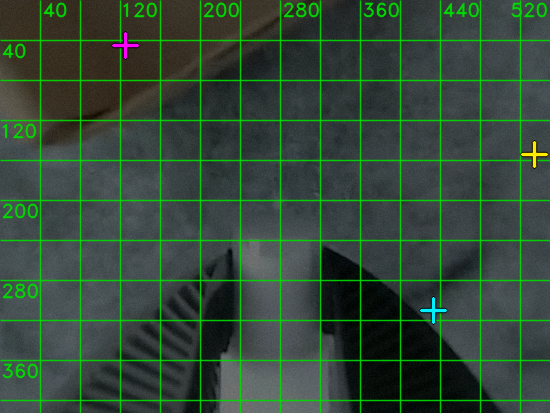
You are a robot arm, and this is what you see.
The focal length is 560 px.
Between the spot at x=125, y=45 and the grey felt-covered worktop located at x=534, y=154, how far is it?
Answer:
11.3 cm.
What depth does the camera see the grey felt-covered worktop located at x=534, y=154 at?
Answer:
14.5 cm.
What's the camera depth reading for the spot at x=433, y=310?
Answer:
15.7 cm.
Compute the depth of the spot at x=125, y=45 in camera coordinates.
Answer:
15.5 cm.
